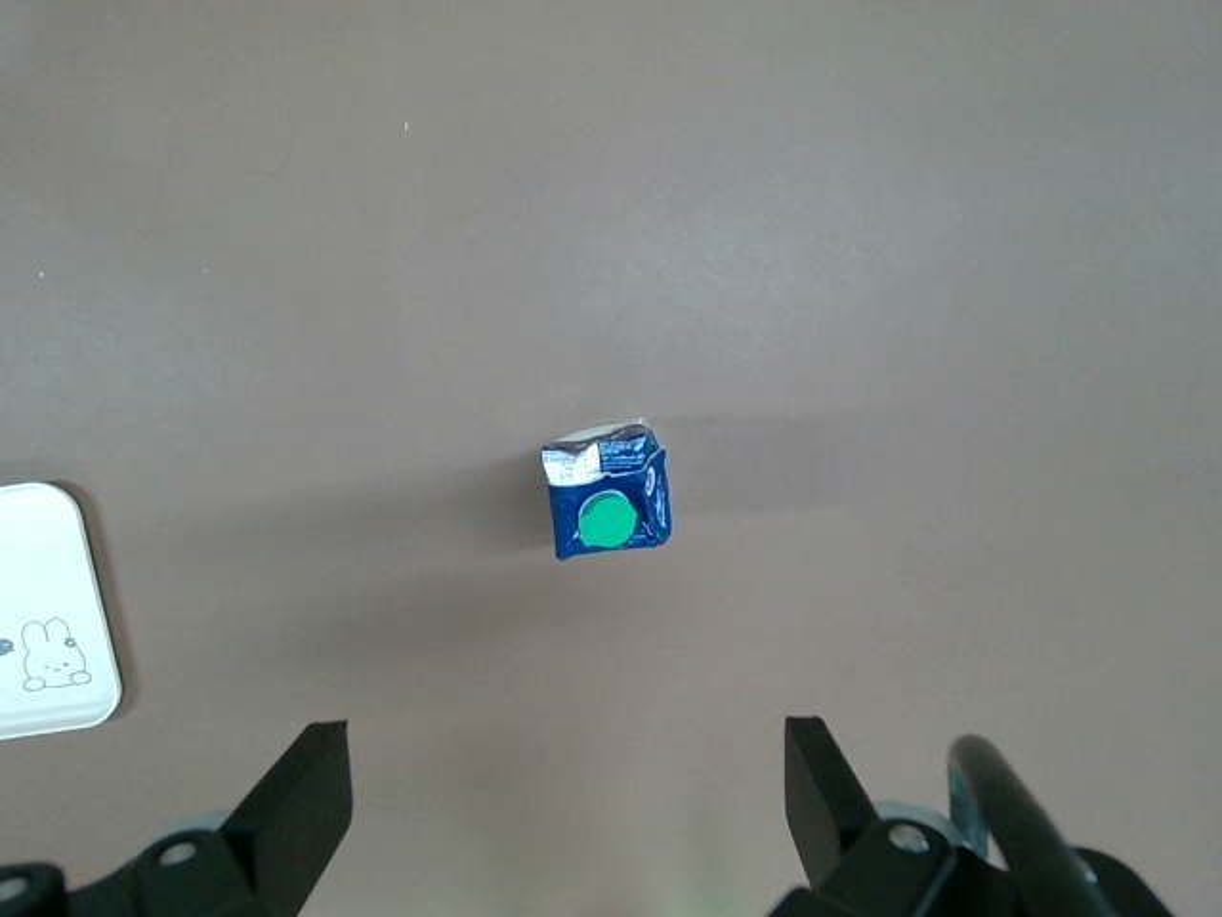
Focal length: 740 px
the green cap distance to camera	0.43 metres
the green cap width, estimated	0.03 metres
